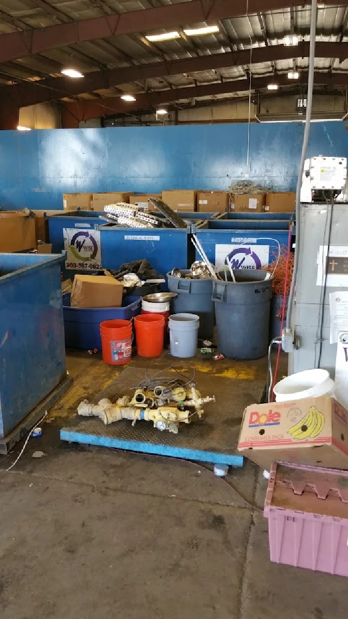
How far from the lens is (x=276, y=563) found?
179 centimetres

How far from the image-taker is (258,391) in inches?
117

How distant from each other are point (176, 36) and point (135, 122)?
776cm

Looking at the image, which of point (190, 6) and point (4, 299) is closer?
point (4, 299)

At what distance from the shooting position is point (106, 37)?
7.65 metres

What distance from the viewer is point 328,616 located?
1564 mm

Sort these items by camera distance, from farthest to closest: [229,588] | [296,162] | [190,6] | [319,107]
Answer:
1. [319,107]
2. [296,162]
3. [190,6]
4. [229,588]

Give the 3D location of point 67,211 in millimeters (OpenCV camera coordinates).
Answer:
(-1759, -1625, 7457)

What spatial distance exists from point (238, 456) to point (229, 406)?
0.49 metres

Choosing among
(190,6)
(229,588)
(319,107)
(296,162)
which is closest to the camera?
(229,588)

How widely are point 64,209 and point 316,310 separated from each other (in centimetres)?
661

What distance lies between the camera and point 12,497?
220 centimetres

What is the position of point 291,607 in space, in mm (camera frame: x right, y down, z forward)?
(414, 1050, 1600)

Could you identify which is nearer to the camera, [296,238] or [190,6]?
[296,238]

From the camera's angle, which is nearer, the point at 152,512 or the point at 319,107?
the point at 152,512

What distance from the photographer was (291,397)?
2.10 m

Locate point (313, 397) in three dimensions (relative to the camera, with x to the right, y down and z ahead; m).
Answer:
(0.61, 0.38, 1.97)

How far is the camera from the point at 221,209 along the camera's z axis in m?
7.00

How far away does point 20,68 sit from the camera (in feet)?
33.2

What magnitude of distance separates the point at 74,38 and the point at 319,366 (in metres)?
6.91

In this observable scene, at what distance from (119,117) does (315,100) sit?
6204mm

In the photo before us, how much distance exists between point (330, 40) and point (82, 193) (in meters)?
6.11

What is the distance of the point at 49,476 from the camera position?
7.69 ft
